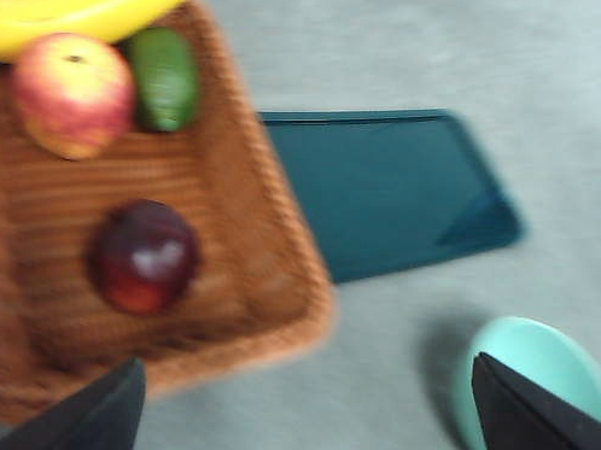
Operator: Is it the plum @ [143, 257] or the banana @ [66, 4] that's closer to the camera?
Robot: The plum
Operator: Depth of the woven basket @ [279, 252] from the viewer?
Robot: 13.8 inches
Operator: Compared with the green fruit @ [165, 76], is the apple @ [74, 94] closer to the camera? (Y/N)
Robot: Y
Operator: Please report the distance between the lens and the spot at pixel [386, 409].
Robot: 14.8 inches
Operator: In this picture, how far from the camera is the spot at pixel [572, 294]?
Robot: 20.2 inches
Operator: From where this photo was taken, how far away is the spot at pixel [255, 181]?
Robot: 14.5 inches
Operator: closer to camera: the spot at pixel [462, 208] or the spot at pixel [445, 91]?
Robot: The spot at pixel [462, 208]
